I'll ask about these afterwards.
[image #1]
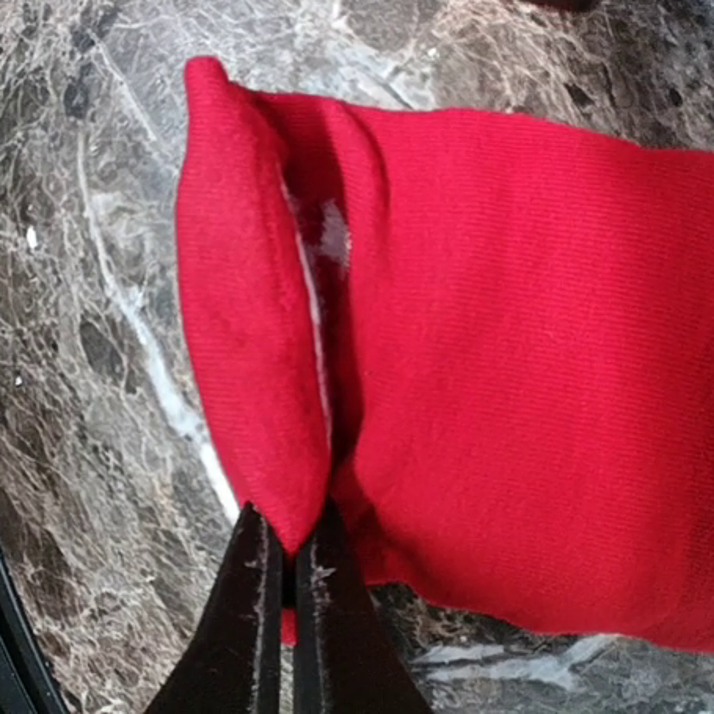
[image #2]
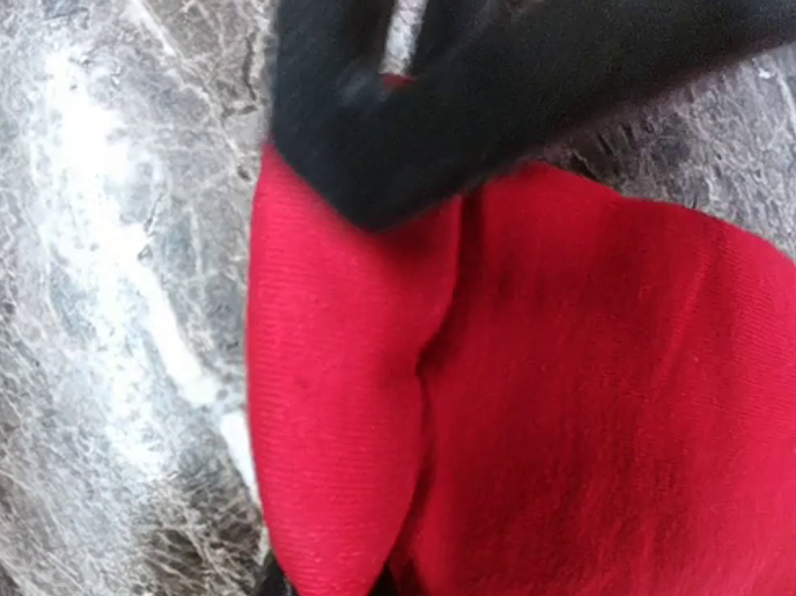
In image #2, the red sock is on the right.
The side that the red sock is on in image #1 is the right.
